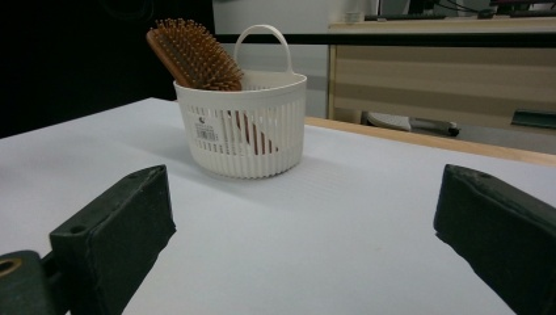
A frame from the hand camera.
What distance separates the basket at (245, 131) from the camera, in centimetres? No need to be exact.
Roughly 29 centimetres.
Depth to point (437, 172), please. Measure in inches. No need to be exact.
Roughly 13 inches.
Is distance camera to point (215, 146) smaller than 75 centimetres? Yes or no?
Yes.
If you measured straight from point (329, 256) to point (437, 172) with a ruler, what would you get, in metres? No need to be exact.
Roughly 0.19 metres.
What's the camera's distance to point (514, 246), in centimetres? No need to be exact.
Roughly 7 centimetres.
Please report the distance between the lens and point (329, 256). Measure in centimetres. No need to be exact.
Roughly 22 centimetres.
